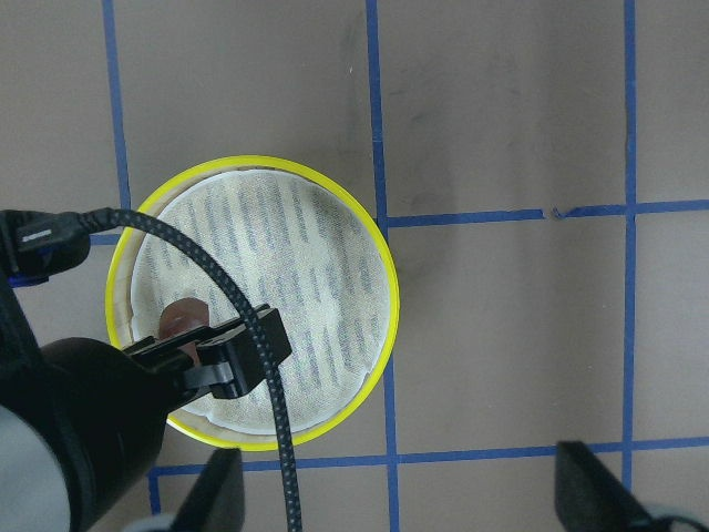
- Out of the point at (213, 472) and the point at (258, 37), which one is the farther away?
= point at (258, 37)
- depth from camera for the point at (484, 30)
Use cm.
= 47.3
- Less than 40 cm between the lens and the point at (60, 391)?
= yes
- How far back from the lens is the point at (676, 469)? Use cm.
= 52.3
